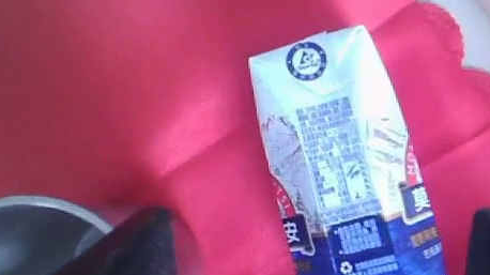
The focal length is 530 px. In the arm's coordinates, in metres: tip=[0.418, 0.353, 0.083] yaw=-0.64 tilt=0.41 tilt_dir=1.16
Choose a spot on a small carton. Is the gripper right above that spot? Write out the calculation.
Small carton: pixel (347, 244)
Spot straight below the gripper: (335, 211)
Error right in the image ≈ 0.004 m
Error up in the image ≈ -0.011 m
Image right, in the arm's axes = (cos(yaw), sin(yaw)) = (cos(-0.64), sin(-0.64)) = (0.802, -0.597)
Image up, in the arm's axes = (-sin(yaw), cos(yaw)) = (0.597, 0.802)
Move = error right × image right + error up × image up = 0.004 × (0.802, -0.597) + (-0.011) × (0.597, 0.802) = (-0.003, -0.011) m
New position = tip + move = (0.418, 0.353) + (-0.003, -0.011) = (0.415, 0.342) m
Length of the move = √((-0.003)² + (-0.011)²) = 0.011 m
Lined up (within 0.02 m)? 0.011 < 0.02, so yes
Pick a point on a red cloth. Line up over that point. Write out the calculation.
Red cloth: pixel (107, 35)
Spot straight below the gripper: (335, 211)
Error right in the image ≈ -0.101 m
Error up in the image ≈ 0.063 m
Image right, in the arm's axes = (cos(yaw), sin(yaw)) = (cos(-0.64), sin(-0.64)) = (0.802, -0.597)
Image up, in the arm's axes = (-sin(yaw), cos(yaw)) = (0.597, 0.802)
Move = error right × image right + error up × image up = -0.101 × (0.802, -0.597) + 0.063 × (0.597, 0.802) = (-0.043, 0.111) m
New position = tip + move = (0.418, 0.353) + (-0.043, 0.111) = (0.375, 0.464) m
Length of the move = √((-0.043)² + 0.111²) = 0.119 m
Already lined up (within 0.02 m)? 0.119 ≥ 0.02, so no
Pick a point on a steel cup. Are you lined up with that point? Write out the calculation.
Steel cup: pixel (27, 232)
Spot straight below the gripper: (335, 211)
Error right in the image ≈ -0.114 m
Error up in the image ≈ -0.014 m
Image right, in the arm's axes = (cos(yaw), sin(yaw)) = (cos(-0.64), sin(-0.64)) = (0.802, -0.597)
Image up, in the arm's axes = (-sin(yaw), cos(yaw)) = (0.597, 0.802)
Move = error right × image right + error up × image up = -0.114 × (0.802, -0.597) + (-0.014) × (0.597, 0.802) = (-0.100, 0.057) m
New position = tip + move = (0.418, 0.353) + (-0.100, 0.057) = (0.318, 0.410) m
Length of the move = √((-0.100)² + 0.057²) = 0.115 m
Lined up (within 0.02 m)? 0.115 ≥ 0.02, so no
